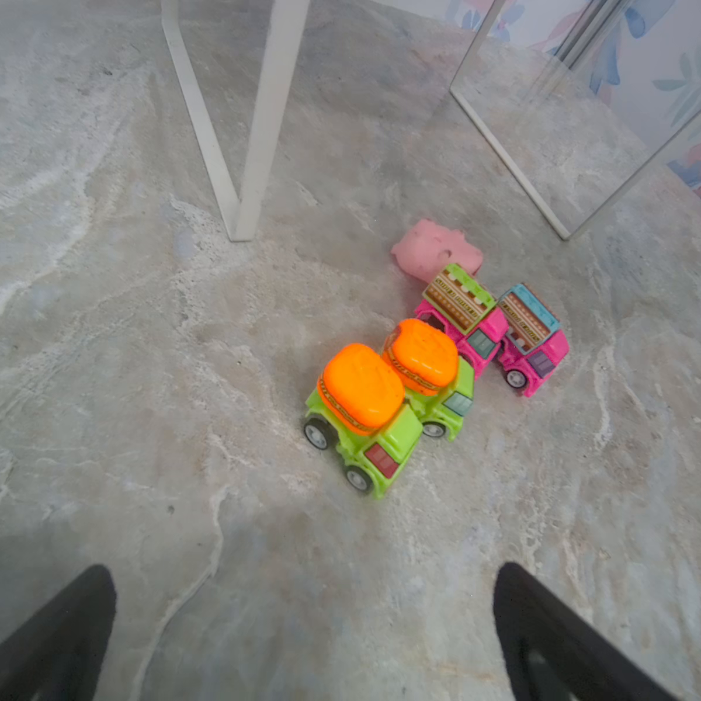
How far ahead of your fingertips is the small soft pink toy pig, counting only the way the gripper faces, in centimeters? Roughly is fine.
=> 16 cm
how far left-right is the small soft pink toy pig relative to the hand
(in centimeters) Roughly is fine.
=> right by 7 cm
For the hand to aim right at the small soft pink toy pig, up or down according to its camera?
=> up
